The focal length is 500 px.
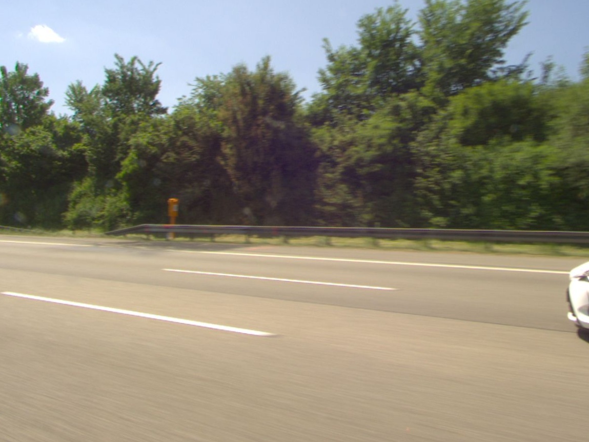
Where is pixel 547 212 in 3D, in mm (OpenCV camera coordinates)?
(10240, -318, 19786)

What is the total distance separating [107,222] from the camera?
1373 inches

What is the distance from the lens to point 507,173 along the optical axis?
2062 centimetres

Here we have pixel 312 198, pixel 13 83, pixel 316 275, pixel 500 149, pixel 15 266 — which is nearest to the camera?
pixel 316 275

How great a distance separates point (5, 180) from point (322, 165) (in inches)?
1306

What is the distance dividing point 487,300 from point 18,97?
49217mm

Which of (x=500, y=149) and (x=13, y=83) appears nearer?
(x=500, y=149)

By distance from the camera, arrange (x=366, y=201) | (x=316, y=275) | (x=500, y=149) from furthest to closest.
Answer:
(x=366, y=201) > (x=500, y=149) > (x=316, y=275)

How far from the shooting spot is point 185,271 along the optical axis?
1211 cm

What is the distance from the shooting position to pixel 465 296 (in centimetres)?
834

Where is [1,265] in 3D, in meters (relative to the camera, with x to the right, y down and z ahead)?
(-7.62, 1.11, 13.66)

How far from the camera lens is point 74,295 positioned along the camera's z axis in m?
8.95

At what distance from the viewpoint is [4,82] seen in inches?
1834

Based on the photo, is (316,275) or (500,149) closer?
(316,275)

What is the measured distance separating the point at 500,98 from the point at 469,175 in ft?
12.4

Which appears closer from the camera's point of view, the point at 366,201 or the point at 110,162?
the point at 366,201

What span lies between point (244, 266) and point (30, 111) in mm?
42395

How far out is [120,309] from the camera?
7.65 metres

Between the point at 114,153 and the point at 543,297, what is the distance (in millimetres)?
35137

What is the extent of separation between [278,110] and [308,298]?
72.1ft

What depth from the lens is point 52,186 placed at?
142 ft

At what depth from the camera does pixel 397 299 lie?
818 centimetres

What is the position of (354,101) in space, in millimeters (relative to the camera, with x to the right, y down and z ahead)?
(3957, -7509, 32577)
